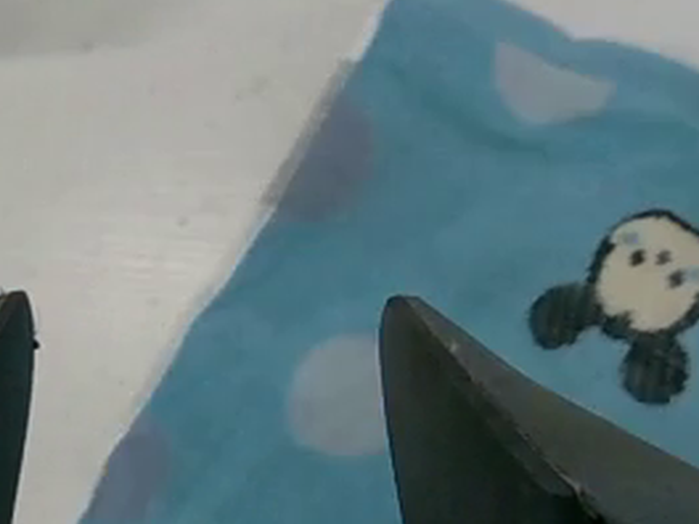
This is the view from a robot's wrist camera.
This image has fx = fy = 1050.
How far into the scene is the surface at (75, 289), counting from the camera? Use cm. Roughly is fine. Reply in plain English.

The camera is separated from the surface at (75, 289) by 39 centimeters.

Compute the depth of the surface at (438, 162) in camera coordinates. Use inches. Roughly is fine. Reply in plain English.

The distance between the lens and the surface at (438, 162) is 14 inches.

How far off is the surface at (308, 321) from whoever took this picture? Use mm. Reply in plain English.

From where the picture was taken, the surface at (308, 321) is about 369 millimeters away.

